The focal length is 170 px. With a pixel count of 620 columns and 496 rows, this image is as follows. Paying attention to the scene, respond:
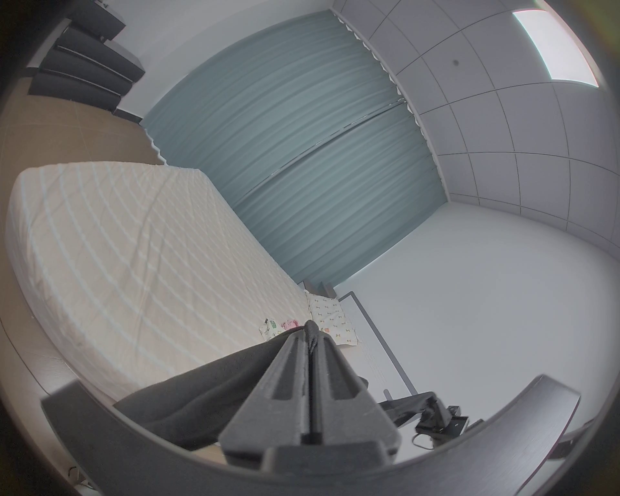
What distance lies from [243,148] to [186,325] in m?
1.771

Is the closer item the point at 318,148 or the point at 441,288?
the point at 441,288

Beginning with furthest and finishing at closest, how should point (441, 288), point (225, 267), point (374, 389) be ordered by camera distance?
point (441, 288) → point (374, 389) → point (225, 267)

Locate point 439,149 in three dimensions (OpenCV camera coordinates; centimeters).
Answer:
(175.4, -132.3, 170.8)

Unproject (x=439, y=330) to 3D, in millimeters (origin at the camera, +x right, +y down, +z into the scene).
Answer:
(1024, 656, 1029)

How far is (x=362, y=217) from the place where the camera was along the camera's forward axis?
2025 millimetres

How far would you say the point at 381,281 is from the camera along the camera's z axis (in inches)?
73.38

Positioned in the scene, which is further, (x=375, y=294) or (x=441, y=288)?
(x=375, y=294)

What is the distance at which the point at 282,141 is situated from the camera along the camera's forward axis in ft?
5.262

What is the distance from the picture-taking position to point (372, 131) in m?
1.676

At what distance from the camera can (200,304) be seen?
538 millimetres

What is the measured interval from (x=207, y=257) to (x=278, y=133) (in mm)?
1523

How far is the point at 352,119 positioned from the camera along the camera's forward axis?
1.593 metres

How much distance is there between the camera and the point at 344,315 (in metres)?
1.690

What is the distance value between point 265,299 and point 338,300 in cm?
118.9

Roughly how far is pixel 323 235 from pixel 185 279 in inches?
64.86

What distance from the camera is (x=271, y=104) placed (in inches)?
56.66

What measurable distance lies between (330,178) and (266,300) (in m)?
1.468

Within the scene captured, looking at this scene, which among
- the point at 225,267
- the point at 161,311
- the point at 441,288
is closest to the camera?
the point at 161,311

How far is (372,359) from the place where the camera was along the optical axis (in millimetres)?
1178

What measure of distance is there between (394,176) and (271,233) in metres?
1.704

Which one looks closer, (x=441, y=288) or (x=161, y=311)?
(x=161, y=311)

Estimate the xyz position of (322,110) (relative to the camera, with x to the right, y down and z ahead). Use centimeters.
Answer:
(14.0, -151.1, 153.1)
